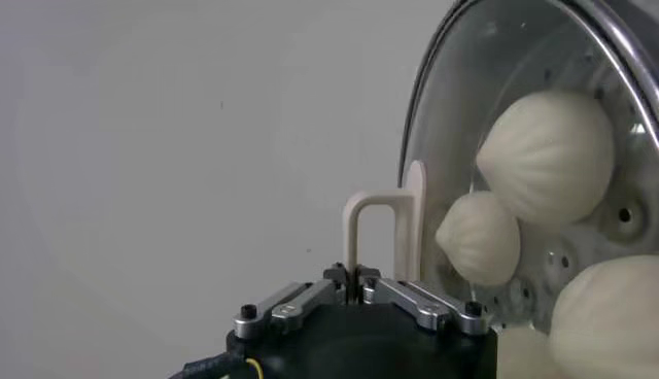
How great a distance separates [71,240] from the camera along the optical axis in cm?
54.3

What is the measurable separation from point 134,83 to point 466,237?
52.3 centimetres

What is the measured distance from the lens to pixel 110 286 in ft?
1.791

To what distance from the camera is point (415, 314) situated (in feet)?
0.557

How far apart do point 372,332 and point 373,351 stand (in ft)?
0.053

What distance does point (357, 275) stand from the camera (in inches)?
9.51

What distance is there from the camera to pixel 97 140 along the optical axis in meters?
0.531

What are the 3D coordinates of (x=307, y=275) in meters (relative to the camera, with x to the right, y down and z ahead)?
(-0.036, 0.128, 0.542)

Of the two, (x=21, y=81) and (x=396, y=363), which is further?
(x=21, y=81)

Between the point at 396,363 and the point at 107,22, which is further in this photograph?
the point at 107,22

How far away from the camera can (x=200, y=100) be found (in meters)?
0.519

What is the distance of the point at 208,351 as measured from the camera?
21.57 inches

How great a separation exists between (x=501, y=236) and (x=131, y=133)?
0.534m

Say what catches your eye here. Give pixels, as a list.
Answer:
- glass (463, 104)

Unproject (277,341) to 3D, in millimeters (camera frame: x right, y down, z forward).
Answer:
(-23, 64, 148)

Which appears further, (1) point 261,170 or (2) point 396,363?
(1) point 261,170

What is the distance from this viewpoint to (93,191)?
0.537 meters

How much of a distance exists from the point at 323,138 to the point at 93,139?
36.4cm
